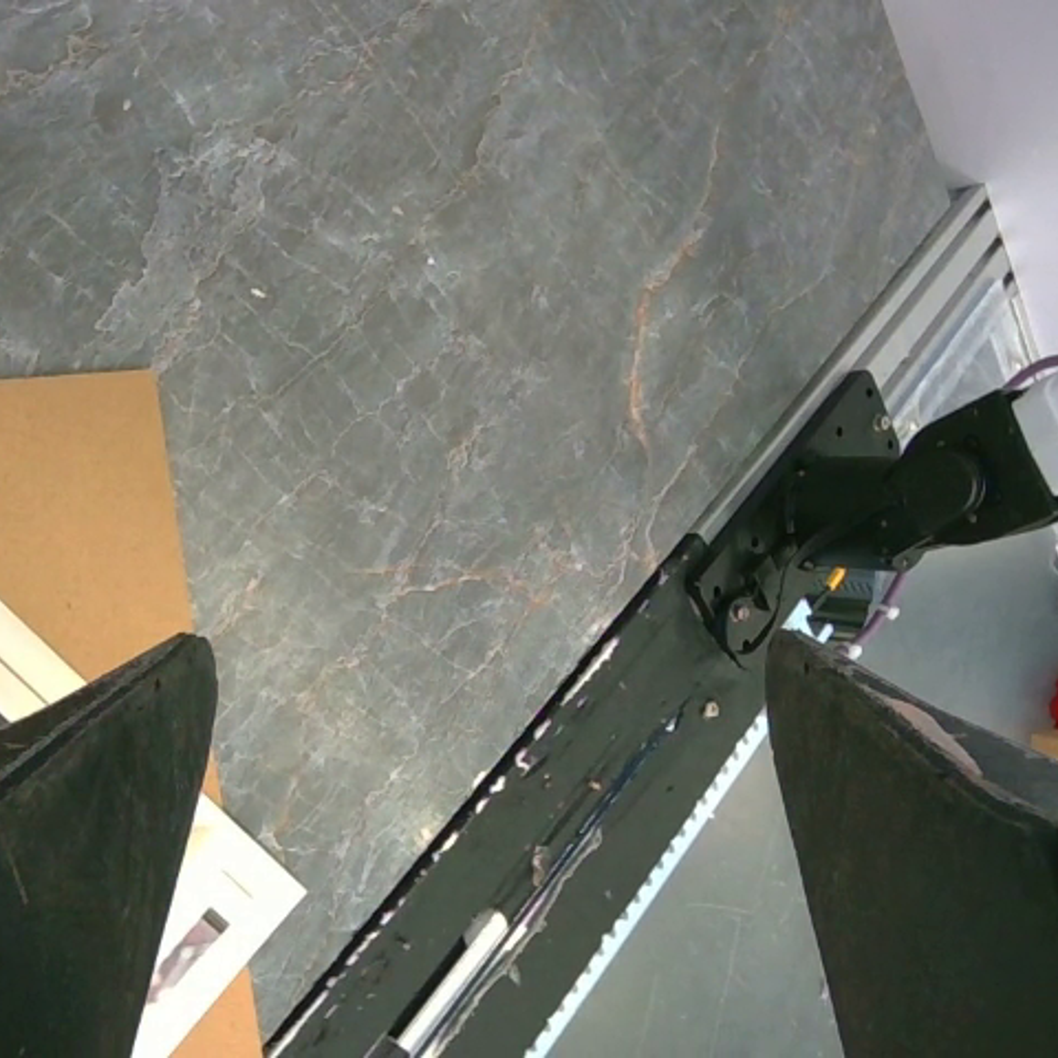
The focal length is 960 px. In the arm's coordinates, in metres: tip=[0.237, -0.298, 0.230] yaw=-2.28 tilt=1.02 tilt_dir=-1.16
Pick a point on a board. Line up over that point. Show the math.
Board: at (34, 474)
Spot straight below the gripper: (117, 584)
Offset right in the picture ≈ -0.026 m
Offset up in the picture ≈ 0.037 m
Picture right, in the arm's axes = (cos(yaw), sin(yaw)) = (cos(-2.28), sin(-2.28)) = (-0.651, -0.759)
Picture up, in the arm's axes = (-sin(yaw), cos(yaw)) = (0.759, -0.651)
Move = offset right × picture right + offset up × picture up = -0.026 × (-0.651, -0.759) + 0.037 × (0.759, -0.651) = (0.045, -0.004) m
Target = tip + move = (0.237, -0.298) + (0.045, -0.004) = (0.282, -0.302) m
Length of the move = √(0.045² + (-0.004)²) = 0.045 m
Lined up to begin with (within 0.02 m)? 0.045 ≥ 0.02, so no
